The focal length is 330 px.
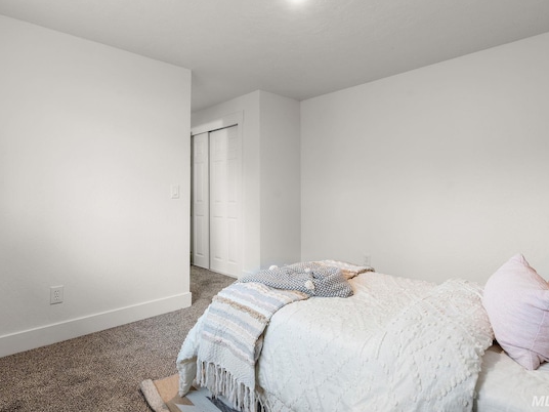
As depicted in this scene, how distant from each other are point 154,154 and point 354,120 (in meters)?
2.31

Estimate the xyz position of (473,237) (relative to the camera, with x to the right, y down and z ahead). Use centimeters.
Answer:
(180, 28, 306)

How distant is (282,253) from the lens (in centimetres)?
417

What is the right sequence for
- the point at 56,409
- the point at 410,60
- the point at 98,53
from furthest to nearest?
the point at 410,60, the point at 98,53, the point at 56,409

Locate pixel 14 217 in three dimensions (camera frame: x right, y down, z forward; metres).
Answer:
(-1.83, 0.08, 2.20)

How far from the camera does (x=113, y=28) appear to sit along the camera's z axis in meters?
2.37

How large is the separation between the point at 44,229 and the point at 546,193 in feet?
12.8

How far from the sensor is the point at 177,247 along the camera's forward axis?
3116mm

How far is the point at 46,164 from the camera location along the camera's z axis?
7.67 feet

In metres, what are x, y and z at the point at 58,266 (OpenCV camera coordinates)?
(-1.64, 0.46, 2.41)

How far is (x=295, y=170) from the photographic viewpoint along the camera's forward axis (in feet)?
14.3

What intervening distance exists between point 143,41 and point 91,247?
172cm

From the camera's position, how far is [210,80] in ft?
11.5

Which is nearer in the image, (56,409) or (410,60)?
(56,409)

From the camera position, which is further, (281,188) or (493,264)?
(281,188)

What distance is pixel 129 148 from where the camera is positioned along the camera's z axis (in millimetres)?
2776

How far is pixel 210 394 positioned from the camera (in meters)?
1.77

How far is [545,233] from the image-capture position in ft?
8.90

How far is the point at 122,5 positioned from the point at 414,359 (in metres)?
2.54

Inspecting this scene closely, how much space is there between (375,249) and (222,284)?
184 centimetres

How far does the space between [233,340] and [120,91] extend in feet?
7.53

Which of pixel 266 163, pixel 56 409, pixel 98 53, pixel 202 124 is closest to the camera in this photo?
pixel 56 409

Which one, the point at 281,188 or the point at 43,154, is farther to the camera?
the point at 281,188
